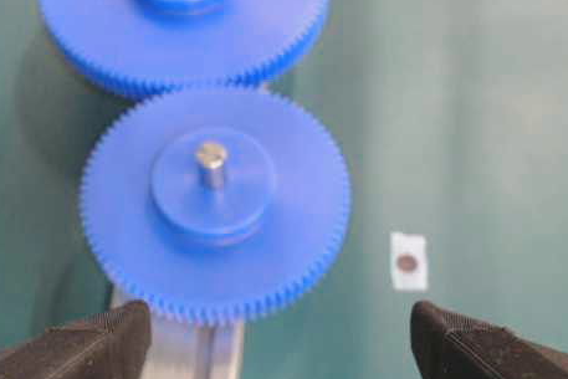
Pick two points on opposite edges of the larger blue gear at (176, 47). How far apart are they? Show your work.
Physical size ≈ 13.0 cm
Endpoints: (60, 47), (310, 47)
Size in pixels = 310 - 60 = 250 px
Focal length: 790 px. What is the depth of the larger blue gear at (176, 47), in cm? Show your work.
Depth = focal length * physical size / size in pixels = 790 * 13.0 / 250 = 41.1 cm
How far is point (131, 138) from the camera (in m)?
0.379
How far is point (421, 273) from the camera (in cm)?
41.3
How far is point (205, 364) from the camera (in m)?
0.372
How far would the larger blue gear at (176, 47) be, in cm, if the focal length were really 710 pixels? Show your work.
Depth = focal length * physical size / size in pixels = 710 * 13.0 / 250 = 36.9 cm
